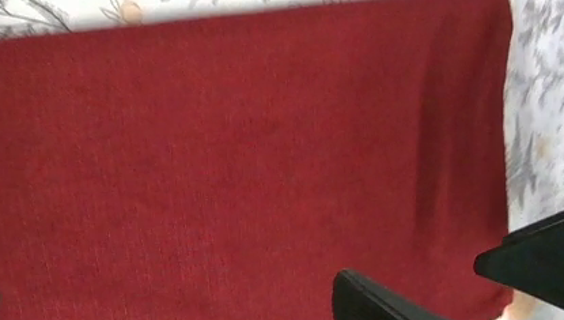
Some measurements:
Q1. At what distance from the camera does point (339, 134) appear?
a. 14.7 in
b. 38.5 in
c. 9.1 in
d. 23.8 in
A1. a. 14.7 in

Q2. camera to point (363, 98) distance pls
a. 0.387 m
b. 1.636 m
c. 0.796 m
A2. a. 0.387 m

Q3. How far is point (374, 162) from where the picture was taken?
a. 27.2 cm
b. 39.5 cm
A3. b. 39.5 cm

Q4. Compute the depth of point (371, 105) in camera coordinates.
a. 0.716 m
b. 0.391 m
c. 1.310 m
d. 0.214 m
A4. b. 0.391 m

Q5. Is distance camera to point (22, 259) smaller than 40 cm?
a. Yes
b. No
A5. a. Yes

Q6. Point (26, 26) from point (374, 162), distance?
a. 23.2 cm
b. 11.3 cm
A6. a. 23.2 cm

